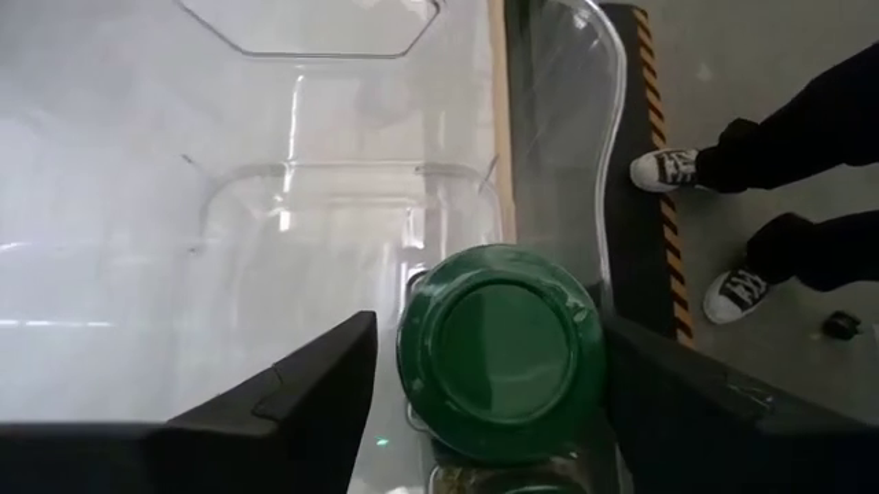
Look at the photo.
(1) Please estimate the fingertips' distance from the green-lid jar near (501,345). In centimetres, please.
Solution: 1.8
